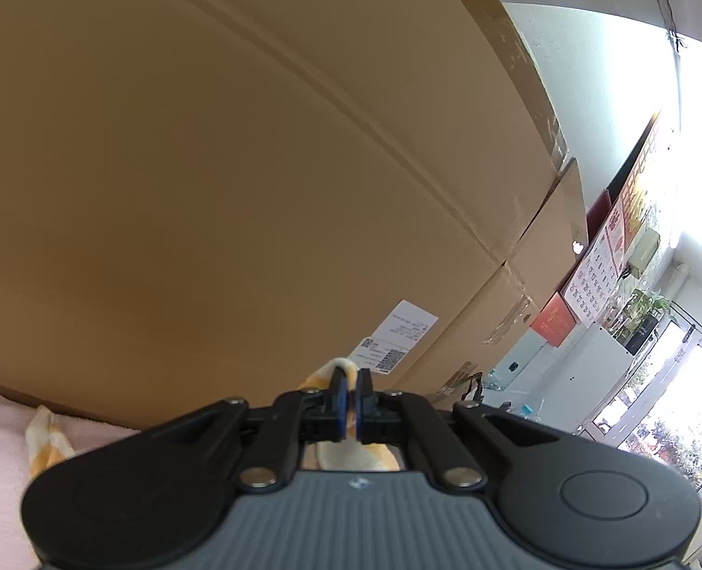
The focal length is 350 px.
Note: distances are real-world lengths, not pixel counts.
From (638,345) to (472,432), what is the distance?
4.596ft

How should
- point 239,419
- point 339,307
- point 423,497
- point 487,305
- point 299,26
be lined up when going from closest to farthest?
point 423,497, point 239,419, point 299,26, point 339,307, point 487,305

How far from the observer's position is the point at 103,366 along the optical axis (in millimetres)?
230

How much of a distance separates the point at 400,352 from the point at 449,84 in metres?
0.28

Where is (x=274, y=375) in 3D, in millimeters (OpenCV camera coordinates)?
(-73, 85, 317)

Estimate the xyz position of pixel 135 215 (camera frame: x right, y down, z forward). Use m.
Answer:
(-0.131, -0.043, 0.180)

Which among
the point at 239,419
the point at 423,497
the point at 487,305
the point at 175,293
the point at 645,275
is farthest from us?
the point at 645,275

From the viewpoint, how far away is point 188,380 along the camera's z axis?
0.28 m

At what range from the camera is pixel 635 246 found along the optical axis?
828mm

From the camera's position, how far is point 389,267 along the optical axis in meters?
0.30

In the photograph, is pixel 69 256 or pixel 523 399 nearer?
pixel 69 256

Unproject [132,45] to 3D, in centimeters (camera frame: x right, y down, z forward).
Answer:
(-11.6, -12.6, 12.3)

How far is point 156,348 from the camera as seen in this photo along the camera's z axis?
242mm

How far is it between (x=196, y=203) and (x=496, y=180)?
259mm

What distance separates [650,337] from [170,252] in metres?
1.67

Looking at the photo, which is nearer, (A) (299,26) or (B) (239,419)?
(B) (239,419)

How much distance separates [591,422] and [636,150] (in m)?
1.83

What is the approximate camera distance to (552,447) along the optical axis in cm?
6.3

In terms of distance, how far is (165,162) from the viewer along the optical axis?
0.564 feet

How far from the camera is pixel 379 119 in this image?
217 mm

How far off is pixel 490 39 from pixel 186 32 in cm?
22.6

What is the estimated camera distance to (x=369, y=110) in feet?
0.69

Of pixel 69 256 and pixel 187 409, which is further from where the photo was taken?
pixel 187 409
